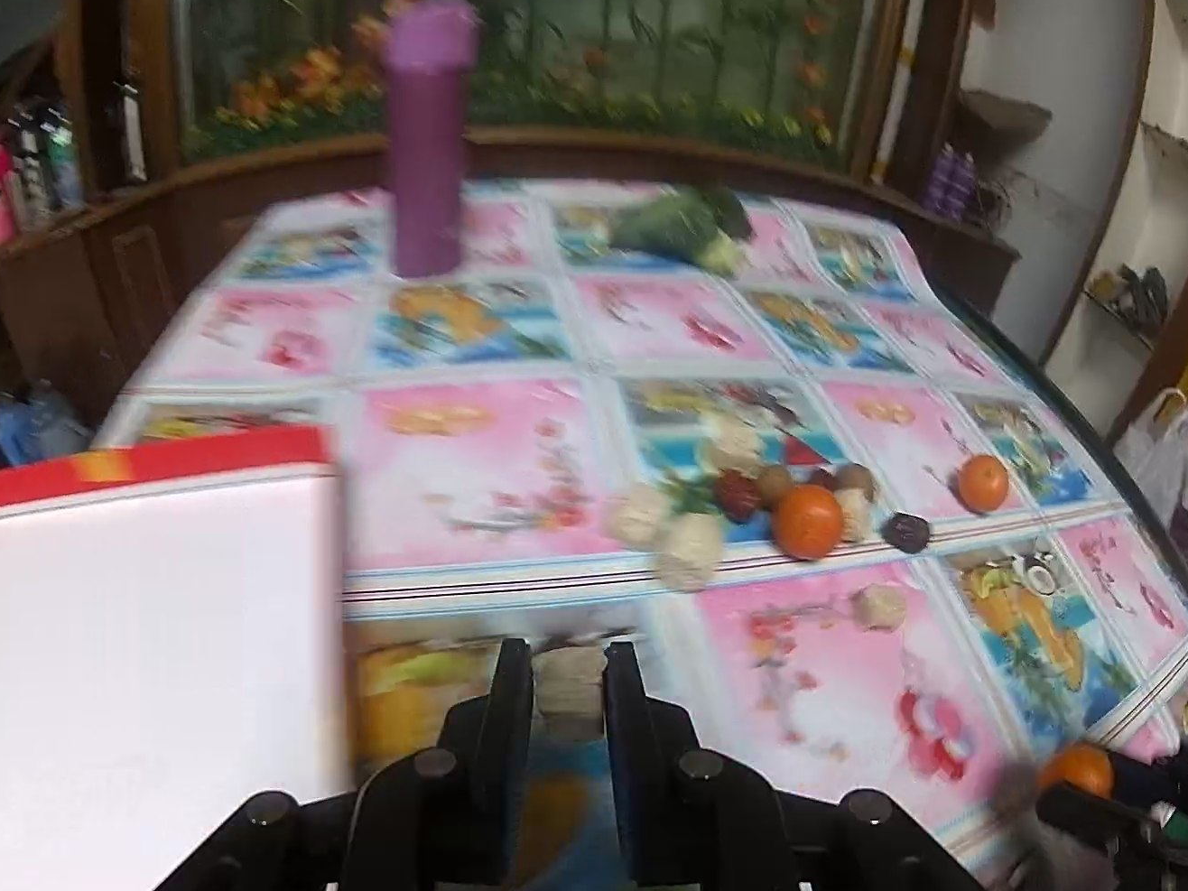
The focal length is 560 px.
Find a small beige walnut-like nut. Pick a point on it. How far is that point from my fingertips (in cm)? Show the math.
Where the fingertips would meet: pixel (566, 657), depth ~ 13.1 cm
Small beige walnut-like nut: pixel (691, 547), depth ~ 20.9 cm
Ahead = object depth - fingertip depth = 20.9 - 13.1 = 7.8 cm
Right of the fingertips ~ 4.7 cm
Down from the fingertips ~ -2.1 cm
Total distance = sqrt(ahead**2 + right**2 + down**2) = sqrt(7.8**2 + 4.7**2 + (-2.1)**2) = 9.3 cm
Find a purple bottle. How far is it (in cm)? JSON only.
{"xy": [425, 172], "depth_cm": 34.1}
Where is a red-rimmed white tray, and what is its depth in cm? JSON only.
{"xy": [109, 653], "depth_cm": 15.8}
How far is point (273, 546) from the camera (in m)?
0.207
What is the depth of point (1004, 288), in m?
1.246
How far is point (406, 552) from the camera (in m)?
0.223
